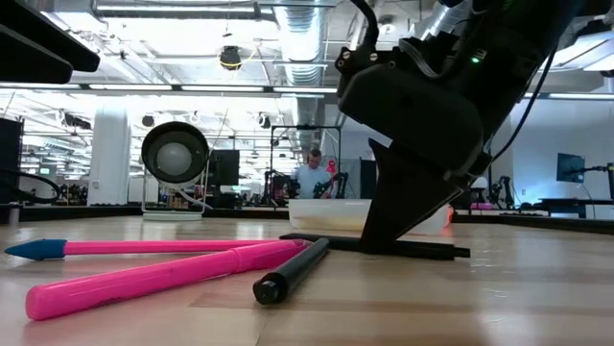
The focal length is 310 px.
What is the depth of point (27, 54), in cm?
15.2
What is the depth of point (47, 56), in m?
0.156
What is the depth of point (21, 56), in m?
0.151
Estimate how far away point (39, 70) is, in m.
0.157
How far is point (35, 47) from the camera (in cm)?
15.3
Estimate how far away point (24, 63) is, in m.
0.153
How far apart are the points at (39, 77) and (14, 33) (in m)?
0.021
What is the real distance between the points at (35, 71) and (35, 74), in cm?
0.1
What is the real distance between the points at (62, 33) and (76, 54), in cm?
1.3
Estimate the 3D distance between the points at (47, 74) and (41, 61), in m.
0.006
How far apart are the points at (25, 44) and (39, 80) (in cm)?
1.7
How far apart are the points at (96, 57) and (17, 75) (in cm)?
5.5
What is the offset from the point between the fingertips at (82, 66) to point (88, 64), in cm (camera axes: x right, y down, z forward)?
-0.9, -0.7, 1.8
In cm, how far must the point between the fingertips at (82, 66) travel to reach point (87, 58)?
2.1
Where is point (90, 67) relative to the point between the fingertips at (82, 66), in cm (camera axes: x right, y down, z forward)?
-0.8, -0.6, 1.9
